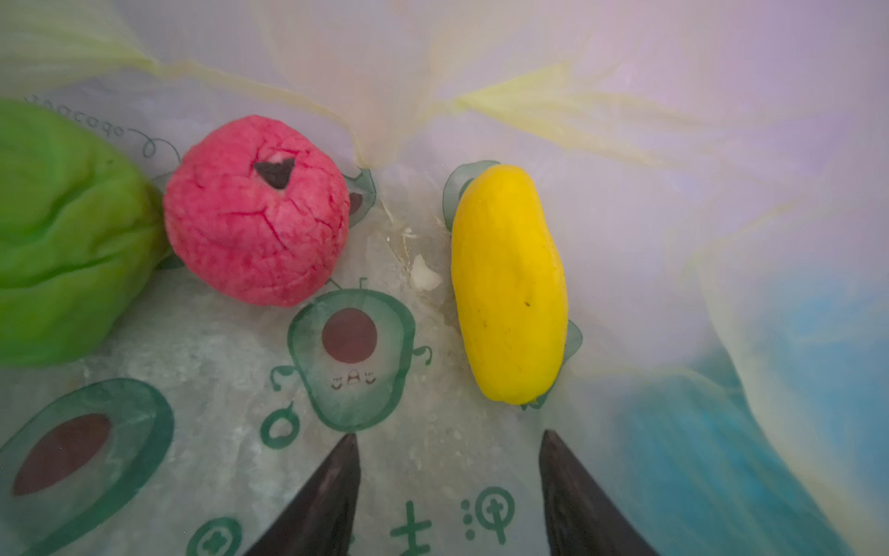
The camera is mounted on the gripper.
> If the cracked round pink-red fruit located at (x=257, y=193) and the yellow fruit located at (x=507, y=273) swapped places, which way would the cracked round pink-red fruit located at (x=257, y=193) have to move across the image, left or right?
right
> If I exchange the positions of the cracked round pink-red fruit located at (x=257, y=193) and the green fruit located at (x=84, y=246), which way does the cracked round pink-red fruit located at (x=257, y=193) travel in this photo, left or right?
left
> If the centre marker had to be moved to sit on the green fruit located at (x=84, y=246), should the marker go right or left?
left
